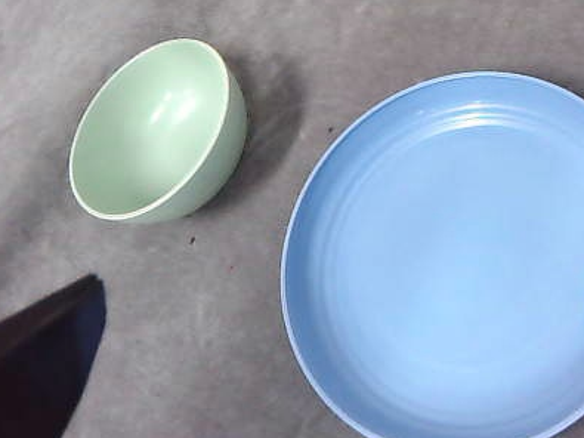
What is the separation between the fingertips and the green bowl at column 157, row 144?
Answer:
About 41.7 cm from the green bowl at column 157, row 144.
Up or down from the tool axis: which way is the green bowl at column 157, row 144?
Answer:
It's down.
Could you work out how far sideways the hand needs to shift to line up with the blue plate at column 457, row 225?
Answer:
Just about 5.9 cm to the right.
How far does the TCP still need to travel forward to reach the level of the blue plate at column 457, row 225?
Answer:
About 22.0 cm along the axis.
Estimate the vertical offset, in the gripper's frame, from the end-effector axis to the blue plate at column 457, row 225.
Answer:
It's 10.8 cm down in the gripper's frame.
